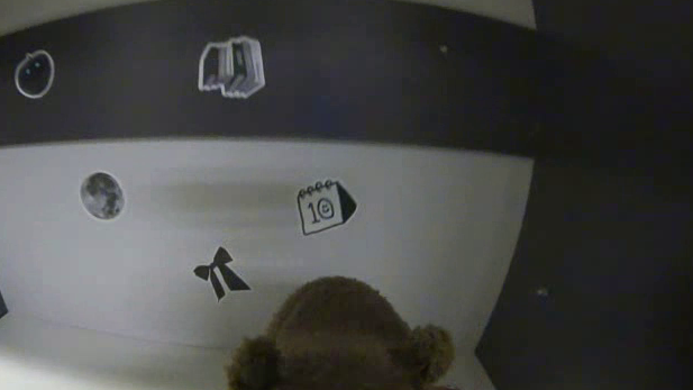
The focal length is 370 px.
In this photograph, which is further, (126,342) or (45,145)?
(126,342)

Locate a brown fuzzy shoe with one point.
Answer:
(343, 370)

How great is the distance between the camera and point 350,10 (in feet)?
0.72

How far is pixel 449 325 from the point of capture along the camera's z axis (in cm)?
29.1

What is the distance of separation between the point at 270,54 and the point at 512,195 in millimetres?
213

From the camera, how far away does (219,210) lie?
23.7 centimetres

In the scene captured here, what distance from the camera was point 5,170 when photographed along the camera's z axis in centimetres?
20.0

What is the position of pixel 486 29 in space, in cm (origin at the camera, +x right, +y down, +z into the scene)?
(11.5, -14.1, 23.3)

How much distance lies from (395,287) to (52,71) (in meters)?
0.33

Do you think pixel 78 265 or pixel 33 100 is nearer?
pixel 33 100

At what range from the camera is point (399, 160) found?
0.25 metres

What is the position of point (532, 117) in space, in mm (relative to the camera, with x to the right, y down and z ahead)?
(150, -70, 250)

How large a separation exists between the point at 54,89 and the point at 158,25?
0.330ft

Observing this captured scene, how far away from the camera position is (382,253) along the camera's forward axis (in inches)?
10.32

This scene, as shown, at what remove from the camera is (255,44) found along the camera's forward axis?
0.21 meters

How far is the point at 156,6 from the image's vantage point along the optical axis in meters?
0.20

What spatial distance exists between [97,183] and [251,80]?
143 millimetres
